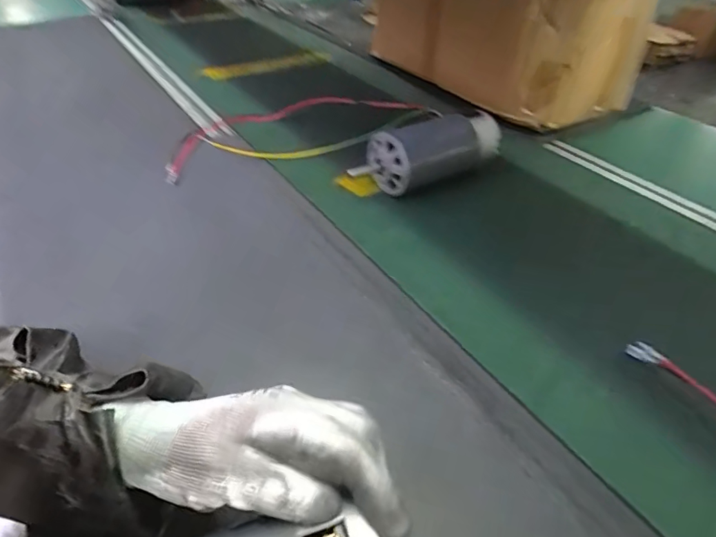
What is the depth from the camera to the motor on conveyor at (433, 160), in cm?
63.0
